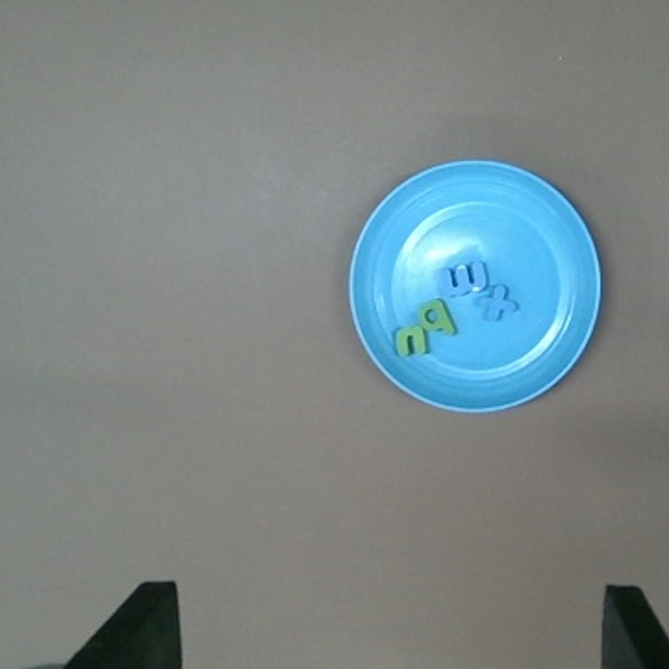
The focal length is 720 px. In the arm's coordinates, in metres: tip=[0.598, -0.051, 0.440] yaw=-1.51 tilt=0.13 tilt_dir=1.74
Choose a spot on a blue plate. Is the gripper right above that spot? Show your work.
Blue plate: at (473, 286)
Going straight down, the gripper lands at: (489, 375)
Error right in the picture ≈ -0.012 m
Error up in the picture ≈ 0.073 m
Picture right, in the arm's axes = (cos(yaw), sin(yaw)) = (cos(-1.51), sin(-1.51)) = (0.061, -0.998)
Picture up, in the arm's axes = (-sin(yaw), cos(yaw)) = (0.998, 0.061)
Move = error right × picture right + error up × picture up = -0.012 × (0.061, -0.998) + 0.073 × (0.998, 0.061) = (0.072, 0.016) m
Goal = tip + move = (0.598, -0.051) + (0.072, 0.016) = (0.670, -0.035) m
Distance to move = √(0.072² + 0.016²) = 0.074 m
Lined up (within 0.02 m)? 0.074 ≥ 0.02, so no
